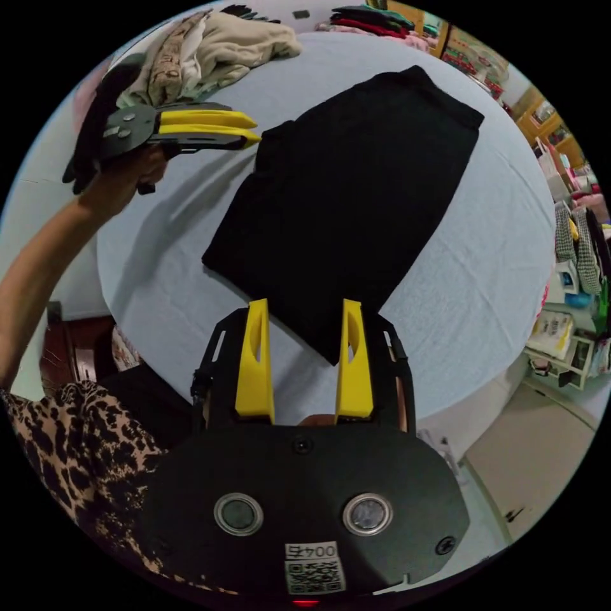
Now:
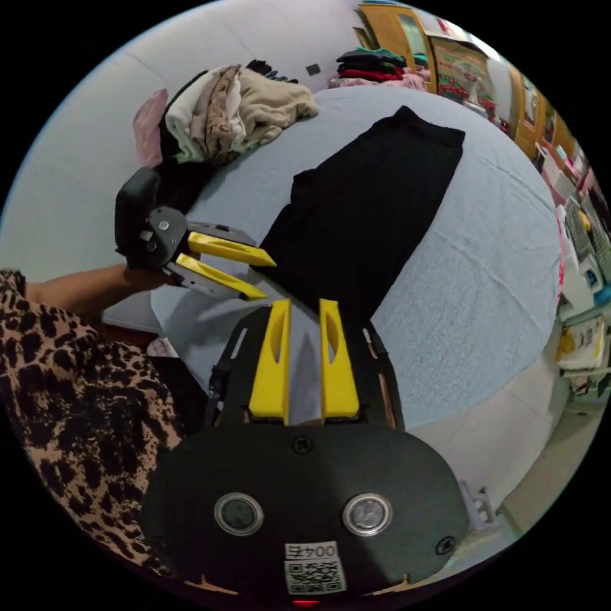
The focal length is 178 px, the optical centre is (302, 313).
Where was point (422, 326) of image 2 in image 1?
[406, 345]
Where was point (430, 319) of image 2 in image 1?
[416, 339]
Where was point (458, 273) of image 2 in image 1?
[453, 291]
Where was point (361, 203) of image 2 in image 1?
[356, 184]
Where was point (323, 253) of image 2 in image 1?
[302, 254]
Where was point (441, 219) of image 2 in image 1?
[448, 221]
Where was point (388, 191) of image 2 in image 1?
[393, 172]
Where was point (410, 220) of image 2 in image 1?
[416, 219]
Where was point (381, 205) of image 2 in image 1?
[382, 191]
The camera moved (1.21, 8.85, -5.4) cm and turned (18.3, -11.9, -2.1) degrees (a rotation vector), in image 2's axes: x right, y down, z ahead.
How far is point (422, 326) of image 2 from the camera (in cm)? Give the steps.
Same point in image 1: (406, 345)
Lens distortion: too large to triangulate
Estimated depth ≈ 20.5 cm
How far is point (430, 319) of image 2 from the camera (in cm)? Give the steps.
Same point in image 1: (416, 339)
Lens distortion: too large to triangulate
Estimated depth ≈ 20.2 cm
